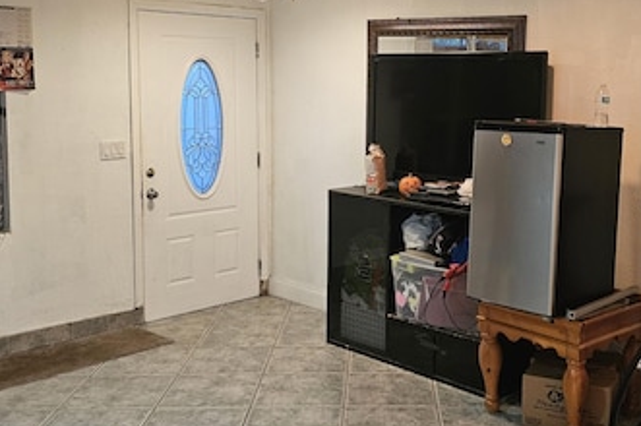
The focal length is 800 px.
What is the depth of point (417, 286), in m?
4.332
